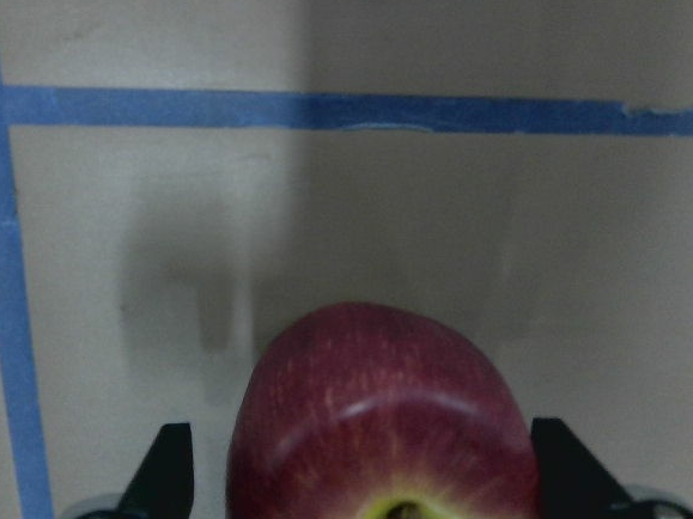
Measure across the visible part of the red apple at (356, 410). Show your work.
Actual size: about 7.0 cm
Endpoints: (239, 410), (518, 410)
Size in the image = 518 - 239 = 279 px
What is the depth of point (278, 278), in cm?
14.4
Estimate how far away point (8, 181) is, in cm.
13.2
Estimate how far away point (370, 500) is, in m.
0.12
